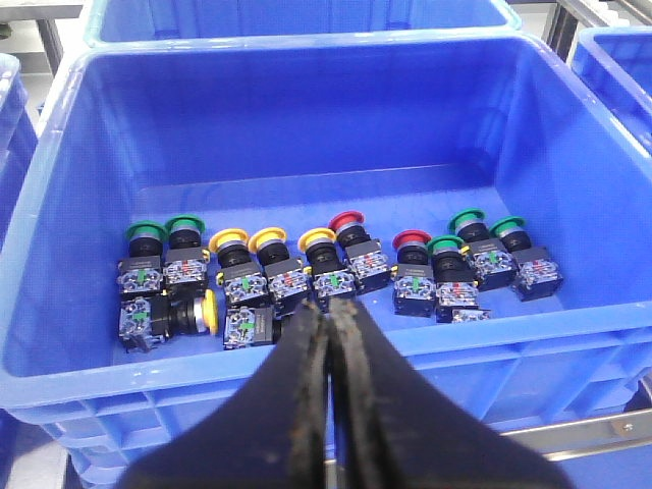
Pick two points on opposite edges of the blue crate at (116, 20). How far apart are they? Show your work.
Physical span ≈ 41.9 cm
Opposite edges: (88, 22), (520, 22)
Span in pixels = 520 - 88 = 432 px
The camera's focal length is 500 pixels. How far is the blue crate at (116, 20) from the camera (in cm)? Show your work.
Distance = focal length · physical span / span in pixels = 500 · 41.9 / 432 = 48.5 cm
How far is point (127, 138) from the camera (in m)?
0.489
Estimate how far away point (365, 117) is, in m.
0.524
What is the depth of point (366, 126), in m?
0.533
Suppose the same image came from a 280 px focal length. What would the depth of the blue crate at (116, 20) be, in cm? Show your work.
Distance = focal length · physical span / span in pixels = 280 · 41.9 / 432 = 27.2 cm
